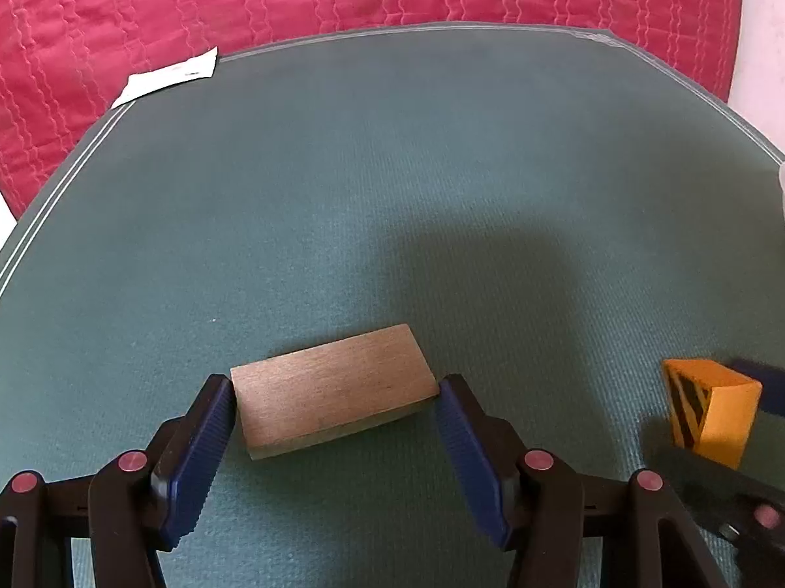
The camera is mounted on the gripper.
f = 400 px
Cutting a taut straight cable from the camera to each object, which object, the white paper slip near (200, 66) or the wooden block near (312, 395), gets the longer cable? The white paper slip.
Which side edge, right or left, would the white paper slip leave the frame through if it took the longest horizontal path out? Right.
